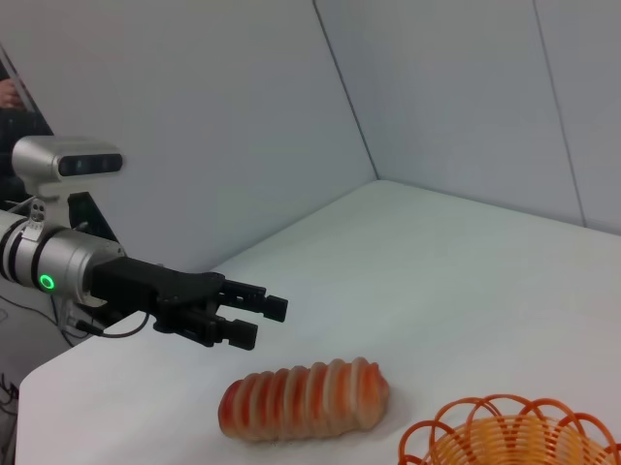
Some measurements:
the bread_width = 6.2 cm
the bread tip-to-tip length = 15.4 cm
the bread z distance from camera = 49.1 cm
